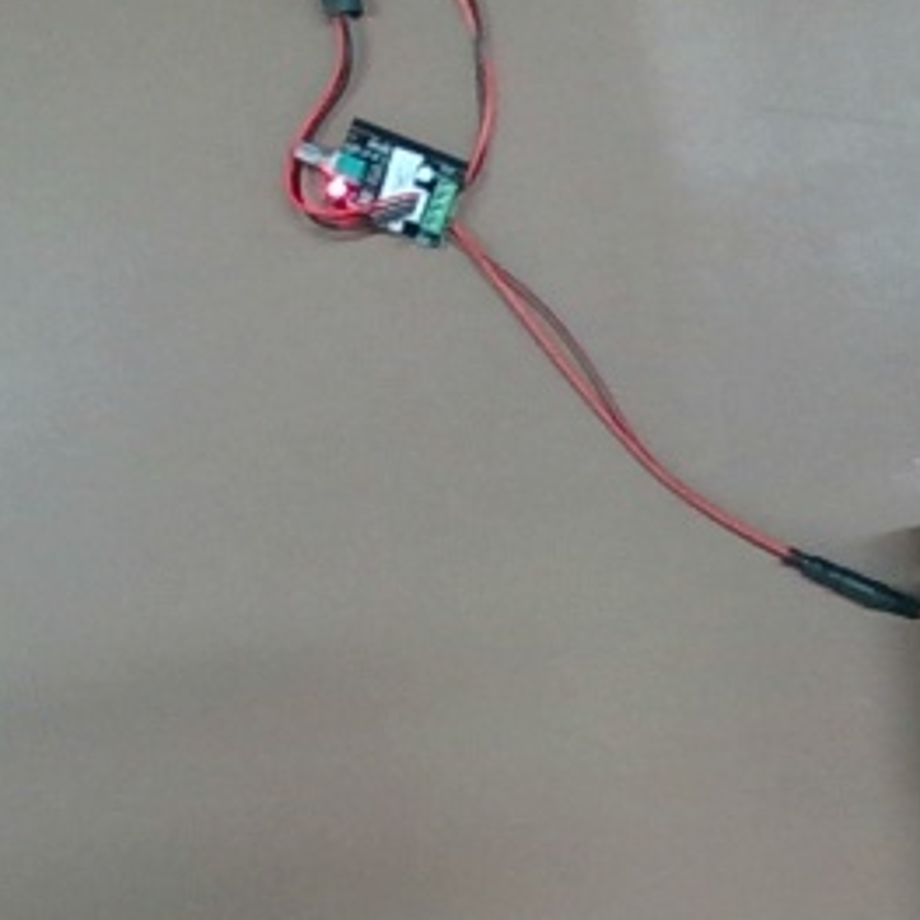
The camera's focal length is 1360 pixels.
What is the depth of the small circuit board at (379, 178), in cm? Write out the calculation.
Real span ≈ 5.3 cm
Opposite edges: (326, 157), (453, 208)
Span in the image = √((453 - 326)² + (208 - 157)²) = 137 px
Depth = focal length × real span / span in the image = 1360 × 5.3 / 137 = 52.6 cm
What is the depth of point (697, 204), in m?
0.535
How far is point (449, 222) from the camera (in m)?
0.537
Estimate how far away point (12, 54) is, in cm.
53.4
